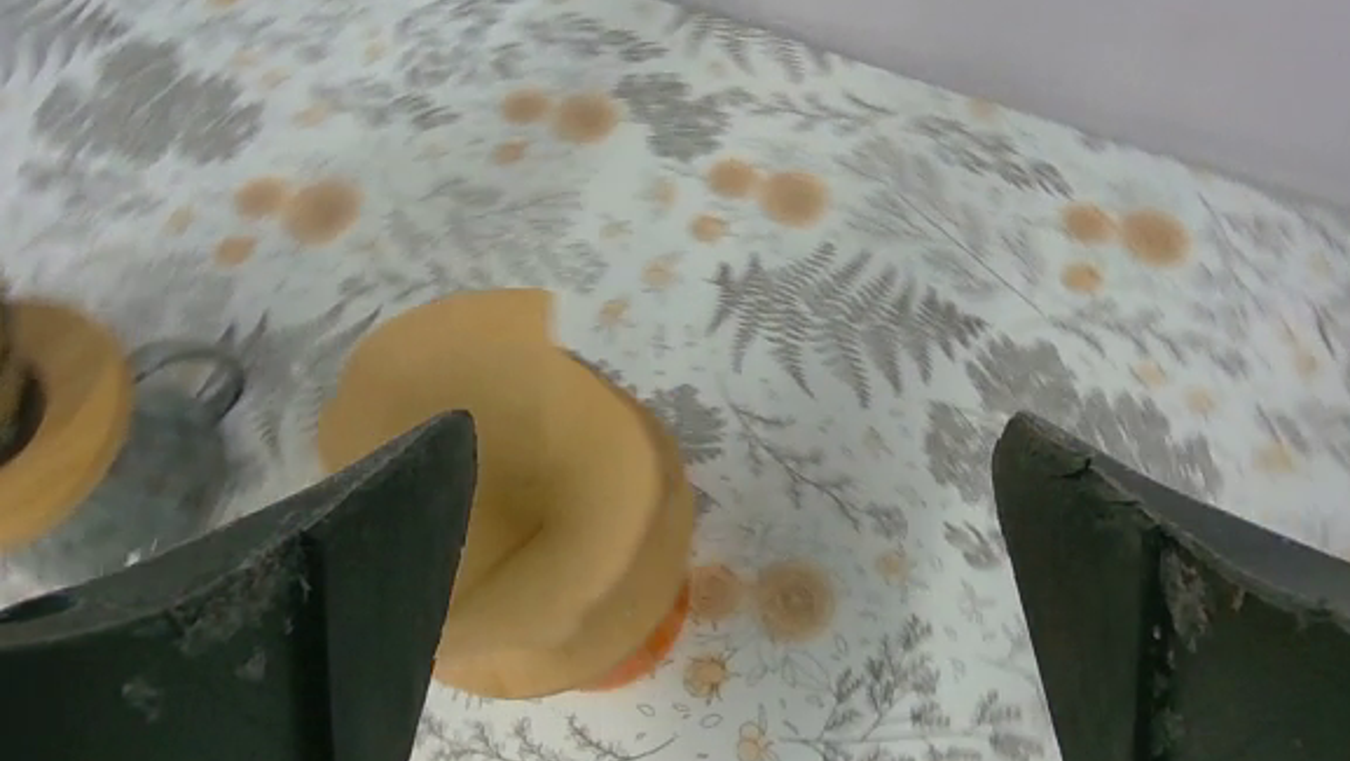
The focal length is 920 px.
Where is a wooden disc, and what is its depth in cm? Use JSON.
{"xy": [76, 357], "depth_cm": 39.5}
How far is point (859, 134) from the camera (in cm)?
58.2
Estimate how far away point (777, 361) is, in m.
0.511
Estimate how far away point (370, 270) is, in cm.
54.1
